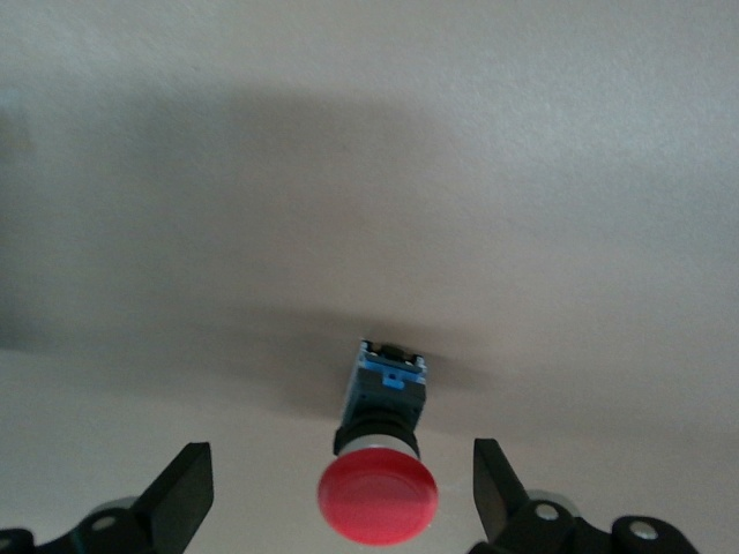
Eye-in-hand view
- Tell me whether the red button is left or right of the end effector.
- The red button? right.
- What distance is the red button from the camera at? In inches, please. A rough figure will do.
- About 5 in.
